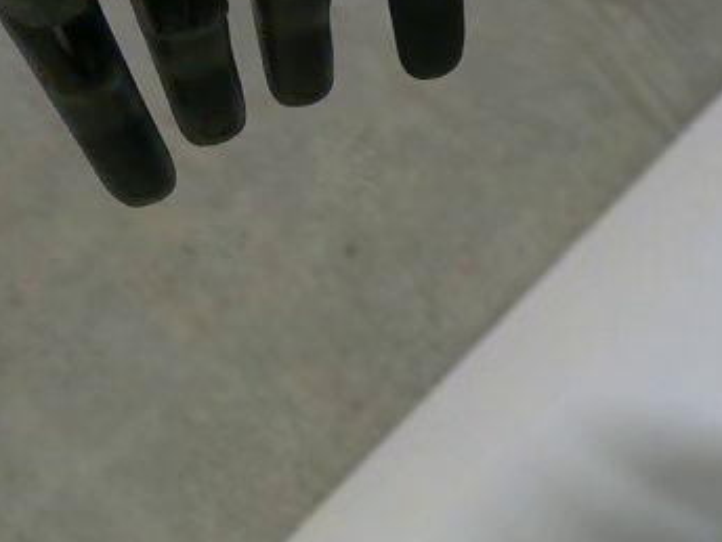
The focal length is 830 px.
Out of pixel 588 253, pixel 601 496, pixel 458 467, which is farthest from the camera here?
pixel 588 253

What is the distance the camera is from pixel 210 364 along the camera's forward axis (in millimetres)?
518

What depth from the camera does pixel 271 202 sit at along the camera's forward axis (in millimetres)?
517

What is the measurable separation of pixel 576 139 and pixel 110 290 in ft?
0.997

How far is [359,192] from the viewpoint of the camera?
0.521 meters

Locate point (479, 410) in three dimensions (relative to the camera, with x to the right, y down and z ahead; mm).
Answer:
(62, 73, 425)

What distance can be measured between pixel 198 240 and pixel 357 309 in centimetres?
10.5

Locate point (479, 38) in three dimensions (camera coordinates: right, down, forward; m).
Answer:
(0.075, -0.143, 0.524)

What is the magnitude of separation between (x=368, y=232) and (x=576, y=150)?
5.69 inches

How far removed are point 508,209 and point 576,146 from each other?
0.060 metres

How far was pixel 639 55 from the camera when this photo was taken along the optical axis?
533 millimetres

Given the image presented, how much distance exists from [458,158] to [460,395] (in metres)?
0.152

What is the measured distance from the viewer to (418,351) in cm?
52.9

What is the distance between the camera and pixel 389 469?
0.470m

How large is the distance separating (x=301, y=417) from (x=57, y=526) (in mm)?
163

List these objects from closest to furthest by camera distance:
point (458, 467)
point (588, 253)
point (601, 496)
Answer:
1. point (601, 496)
2. point (458, 467)
3. point (588, 253)

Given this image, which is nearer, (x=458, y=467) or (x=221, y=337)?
(x=458, y=467)

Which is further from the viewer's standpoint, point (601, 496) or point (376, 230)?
point (376, 230)

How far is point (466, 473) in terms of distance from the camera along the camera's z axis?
369 millimetres

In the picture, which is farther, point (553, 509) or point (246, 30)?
point (246, 30)

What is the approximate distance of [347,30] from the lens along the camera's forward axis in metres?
0.516

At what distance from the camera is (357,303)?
1.720ft

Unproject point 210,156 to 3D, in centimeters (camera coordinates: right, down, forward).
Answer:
(-8.8, -6.7, 51.2)
